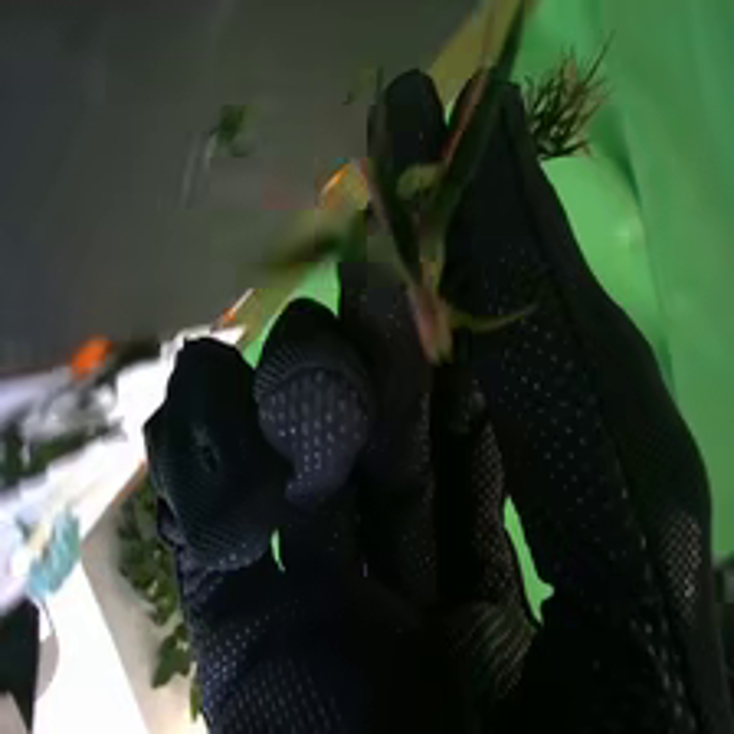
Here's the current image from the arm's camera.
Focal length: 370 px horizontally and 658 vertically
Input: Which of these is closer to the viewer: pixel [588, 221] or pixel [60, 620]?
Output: Pixel [588, 221]
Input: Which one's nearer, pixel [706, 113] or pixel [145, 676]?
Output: Pixel [706, 113]
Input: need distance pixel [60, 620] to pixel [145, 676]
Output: 0.58 meters
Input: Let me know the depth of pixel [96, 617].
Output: 2.49 meters
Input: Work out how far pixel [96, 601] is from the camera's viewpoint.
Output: 2.48 meters
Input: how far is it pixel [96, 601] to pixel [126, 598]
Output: 0.21 meters
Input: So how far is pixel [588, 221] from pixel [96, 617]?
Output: 3.12 meters
